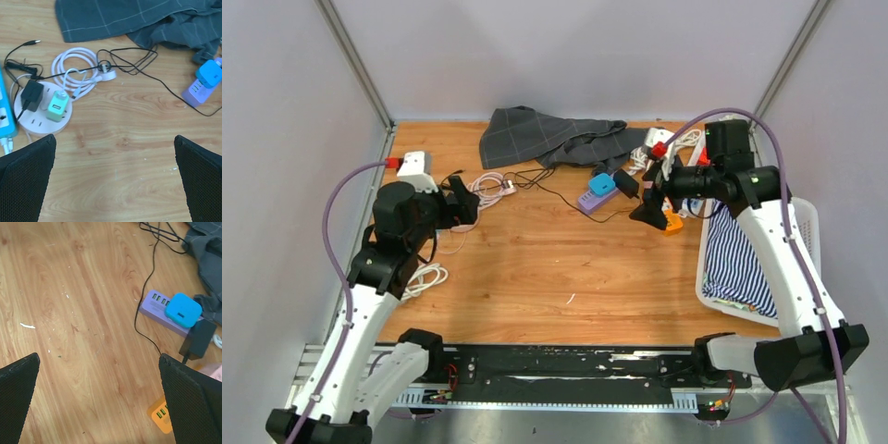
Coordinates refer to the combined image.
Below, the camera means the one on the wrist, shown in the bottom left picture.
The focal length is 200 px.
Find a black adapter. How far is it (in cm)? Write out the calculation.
Pixel: (198, 338)
Endpoints: (189, 358), (207, 320)
Span in pixels = sqrt((207 - 189)^2 + (358 - 320)^2) = 42 px
Real span ≈ 7.9 cm
Distance from the camera = focal length * real span / span in pixels = 200 * 7.9 / 42 = 37.6 cm
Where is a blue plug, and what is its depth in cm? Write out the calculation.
Pixel: (183, 310)
Endpoints: (175, 322), (192, 298)
Span in pixels = sqrt((192 - 175)^2 + (322 - 298)^2) = 29 px
Real span ≈ 5.9 cm
Distance from the camera = focal length * real span / span in pixels = 200 * 5.9 / 29 = 40.7 cm
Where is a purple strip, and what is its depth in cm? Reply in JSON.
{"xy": [157, 306], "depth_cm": 41.5}
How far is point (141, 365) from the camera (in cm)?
42.3
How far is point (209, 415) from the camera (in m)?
0.076
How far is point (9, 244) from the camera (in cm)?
45.5
